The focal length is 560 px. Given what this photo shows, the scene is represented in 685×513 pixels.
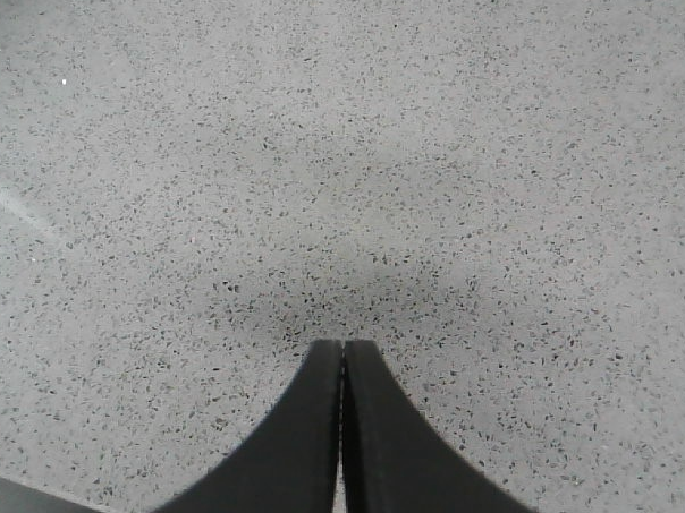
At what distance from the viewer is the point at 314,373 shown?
9.7 centimetres

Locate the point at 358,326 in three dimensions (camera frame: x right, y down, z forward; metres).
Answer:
(0.009, 0.037, 0.292)

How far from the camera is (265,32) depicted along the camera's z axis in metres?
0.376

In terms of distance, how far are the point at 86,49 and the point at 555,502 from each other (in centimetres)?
39.0

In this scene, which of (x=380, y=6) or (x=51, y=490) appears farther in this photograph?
(x=380, y=6)

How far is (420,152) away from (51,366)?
9.23 inches

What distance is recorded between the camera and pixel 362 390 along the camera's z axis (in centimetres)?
9.2

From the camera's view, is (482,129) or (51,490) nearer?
(51,490)

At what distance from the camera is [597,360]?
27.7 centimetres

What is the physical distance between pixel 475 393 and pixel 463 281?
5.8 cm

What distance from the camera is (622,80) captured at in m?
0.340

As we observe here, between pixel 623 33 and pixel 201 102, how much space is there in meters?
0.271

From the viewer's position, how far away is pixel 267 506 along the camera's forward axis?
0.061 metres

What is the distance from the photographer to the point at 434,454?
74mm

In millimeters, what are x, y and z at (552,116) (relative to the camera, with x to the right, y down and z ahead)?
(126, -84, 334)

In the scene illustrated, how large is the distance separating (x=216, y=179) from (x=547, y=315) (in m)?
0.201

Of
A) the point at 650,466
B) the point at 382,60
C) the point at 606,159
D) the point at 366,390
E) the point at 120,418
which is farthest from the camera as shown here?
the point at 382,60

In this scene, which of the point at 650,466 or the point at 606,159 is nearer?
the point at 650,466

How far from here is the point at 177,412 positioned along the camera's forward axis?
282 millimetres

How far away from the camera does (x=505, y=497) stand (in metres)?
0.065

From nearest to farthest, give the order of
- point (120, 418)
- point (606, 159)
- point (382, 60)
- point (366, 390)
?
point (366, 390) < point (120, 418) < point (606, 159) < point (382, 60)

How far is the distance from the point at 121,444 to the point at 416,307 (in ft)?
0.532

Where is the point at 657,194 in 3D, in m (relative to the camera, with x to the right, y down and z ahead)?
(0.173, -0.034, 0.310)
